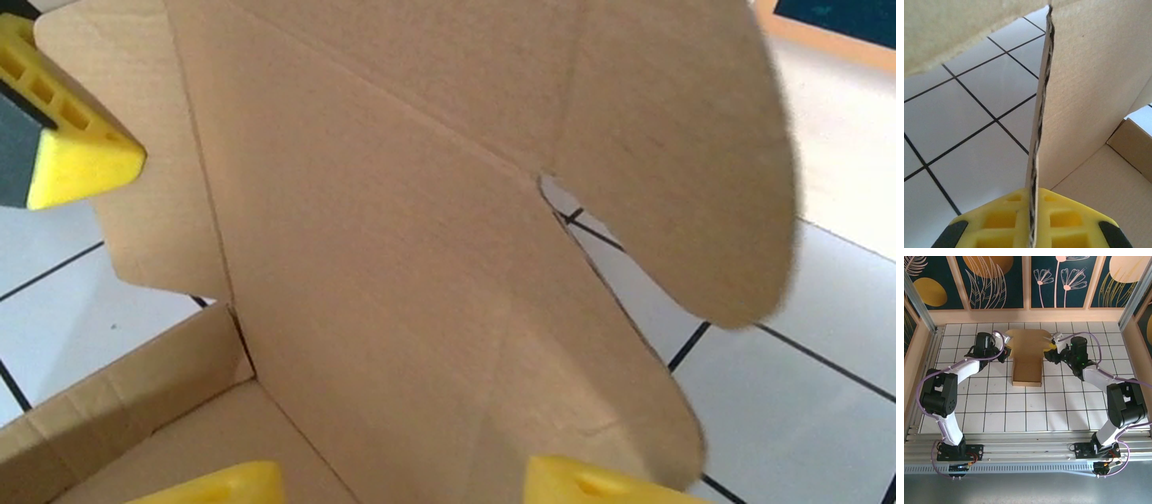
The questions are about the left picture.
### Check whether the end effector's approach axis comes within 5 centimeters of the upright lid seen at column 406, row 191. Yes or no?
Yes

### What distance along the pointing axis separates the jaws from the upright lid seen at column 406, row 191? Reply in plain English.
About 5.8 centimeters along the axis.

